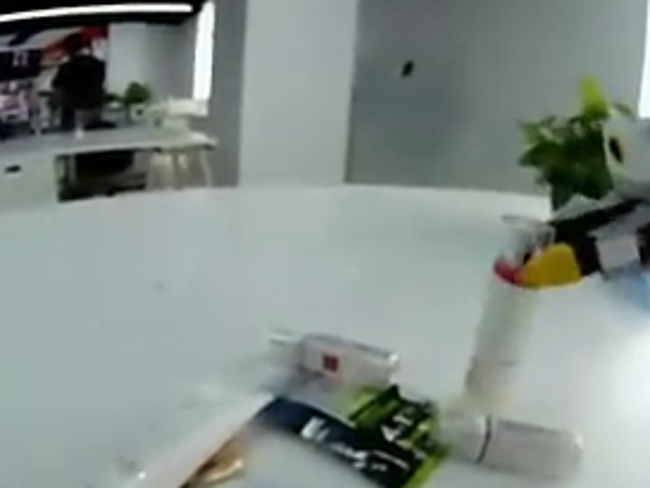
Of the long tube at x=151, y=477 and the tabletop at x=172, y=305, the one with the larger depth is the tabletop.
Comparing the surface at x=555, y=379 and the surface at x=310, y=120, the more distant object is the surface at x=310, y=120.
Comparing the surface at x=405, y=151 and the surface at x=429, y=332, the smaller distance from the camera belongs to the surface at x=429, y=332.
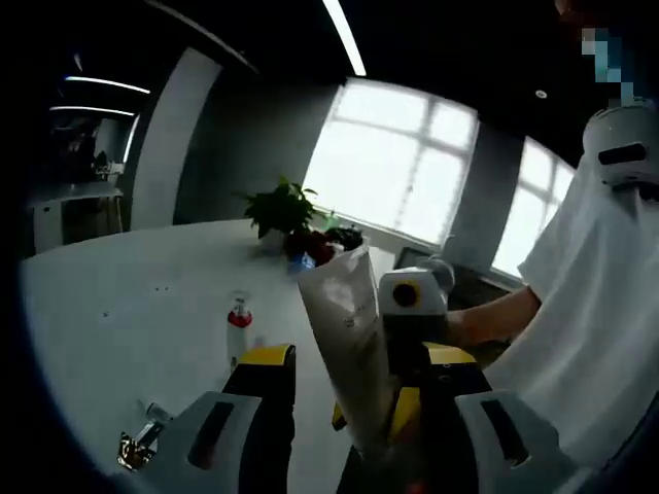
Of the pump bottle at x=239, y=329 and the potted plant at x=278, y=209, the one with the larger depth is the potted plant.
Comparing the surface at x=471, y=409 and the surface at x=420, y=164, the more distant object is the surface at x=420, y=164.
